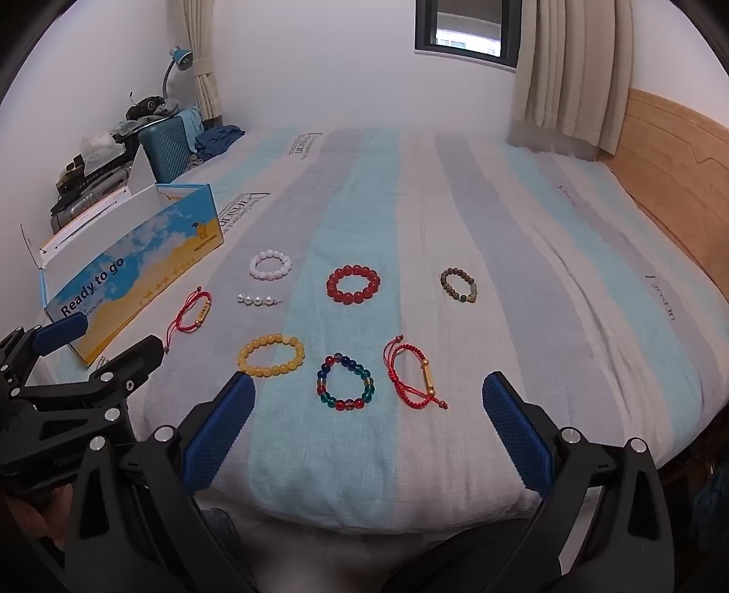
> What distance is the point at (x=369, y=519) from the camera at? [centimetres] A rough figure will do.
~20 centimeters
> What's the spatial distance between the point at (x=398, y=306) and the point at (x=409, y=344)? [centimetres] A rough figure will do.
~6 centimeters
> How far into the scene is the point at (x=276, y=359), counting from the camera? [centimetres] A rough figure will do.
~30 centimeters
> Tell me the distance from the camera to the point at (x=526, y=97). [centimetres] A rough figure will do.
~84 centimeters
> Range to the point at (x=398, y=306)? [centimetres] A rough figure will do.
~36 centimeters
> Taking 17 centimeters as the threshold, is the point at (x=409, y=344) beyond it from the camera? Return a boolean.
true
> Guess how far the point at (x=316, y=377) is from the lens. [centimetres] A rough figure will do.
~29 centimeters
> distance camera the point at (x=553, y=317)
[centimetres] A rough figure will do.
~35 centimeters
